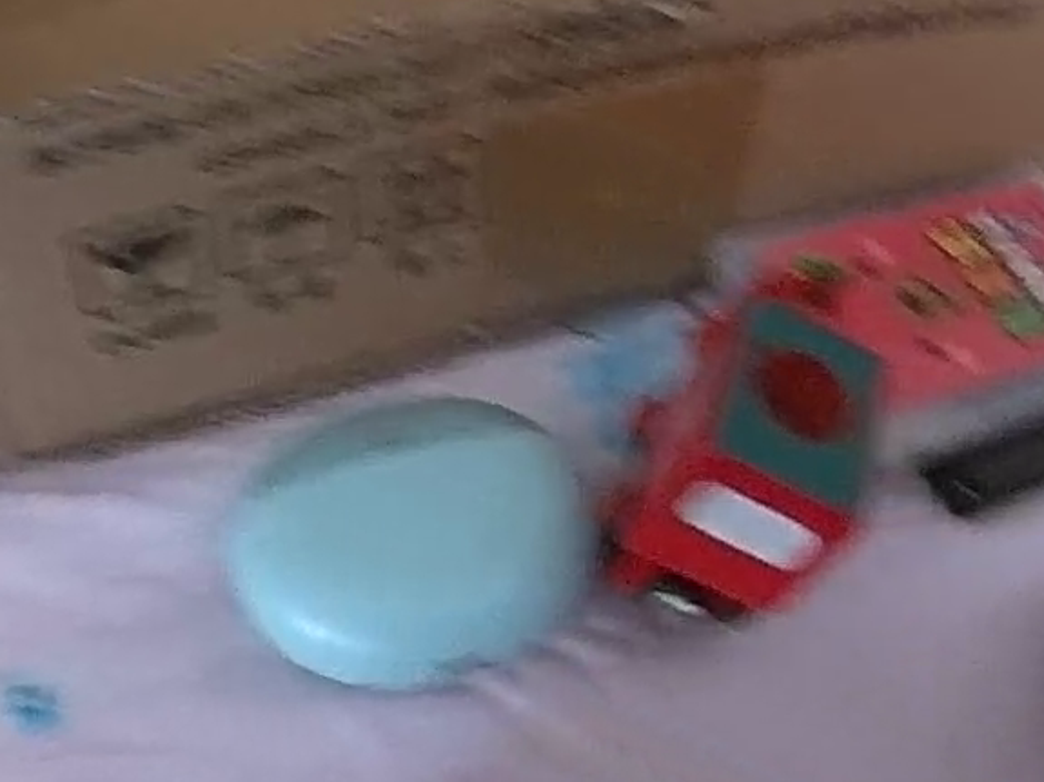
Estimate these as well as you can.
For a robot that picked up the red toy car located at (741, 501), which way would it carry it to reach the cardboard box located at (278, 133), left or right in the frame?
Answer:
left
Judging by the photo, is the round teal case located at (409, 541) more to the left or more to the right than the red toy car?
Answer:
left
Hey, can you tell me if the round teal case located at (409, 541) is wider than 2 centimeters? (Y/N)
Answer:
Y
